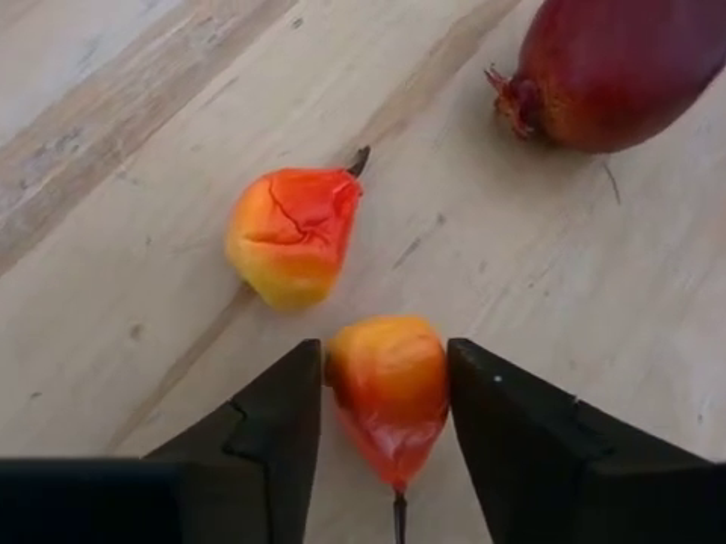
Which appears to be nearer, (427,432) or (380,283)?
(427,432)

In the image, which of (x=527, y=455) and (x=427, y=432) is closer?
(x=527, y=455)

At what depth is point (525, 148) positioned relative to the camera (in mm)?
143

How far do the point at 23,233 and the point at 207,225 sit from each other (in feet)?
0.140

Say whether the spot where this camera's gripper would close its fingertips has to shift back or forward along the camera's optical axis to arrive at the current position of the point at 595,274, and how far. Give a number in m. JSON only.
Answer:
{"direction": "forward", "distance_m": 0.029}

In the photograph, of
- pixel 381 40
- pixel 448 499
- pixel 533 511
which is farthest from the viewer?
pixel 381 40

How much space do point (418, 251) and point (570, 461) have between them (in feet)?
0.248

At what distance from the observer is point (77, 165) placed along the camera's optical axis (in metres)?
0.116

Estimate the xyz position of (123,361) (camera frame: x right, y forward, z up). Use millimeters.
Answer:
(-55, 109, -21)

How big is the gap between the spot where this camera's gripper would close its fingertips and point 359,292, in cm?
2.1

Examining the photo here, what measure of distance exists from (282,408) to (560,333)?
0.296 ft

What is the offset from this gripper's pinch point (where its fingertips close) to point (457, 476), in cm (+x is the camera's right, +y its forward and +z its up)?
(1.9, 1.0, -3.0)

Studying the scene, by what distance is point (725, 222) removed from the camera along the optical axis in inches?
5.97

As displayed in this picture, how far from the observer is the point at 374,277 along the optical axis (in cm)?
12.6

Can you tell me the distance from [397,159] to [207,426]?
0.092 metres

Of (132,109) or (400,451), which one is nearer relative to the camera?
(400,451)

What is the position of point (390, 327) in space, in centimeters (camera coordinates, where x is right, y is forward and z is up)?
(0.6, 10.2, -1.1)

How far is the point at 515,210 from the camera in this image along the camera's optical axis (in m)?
0.138

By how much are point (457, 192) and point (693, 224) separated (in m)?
0.073

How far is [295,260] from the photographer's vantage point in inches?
3.87

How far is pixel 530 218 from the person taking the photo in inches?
5.45

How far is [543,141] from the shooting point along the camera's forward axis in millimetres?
145

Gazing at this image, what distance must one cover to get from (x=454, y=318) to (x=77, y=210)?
0.319ft

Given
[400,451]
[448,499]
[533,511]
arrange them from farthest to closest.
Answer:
1. [448,499]
2. [400,451]
3. [533,511]

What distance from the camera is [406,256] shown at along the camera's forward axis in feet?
0.422

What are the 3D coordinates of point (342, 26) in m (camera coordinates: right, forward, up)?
(-0.006, 0.140, 0.070)

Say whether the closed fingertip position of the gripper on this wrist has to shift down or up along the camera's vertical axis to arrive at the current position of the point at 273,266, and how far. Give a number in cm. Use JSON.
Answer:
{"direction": "up", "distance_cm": 2.0}
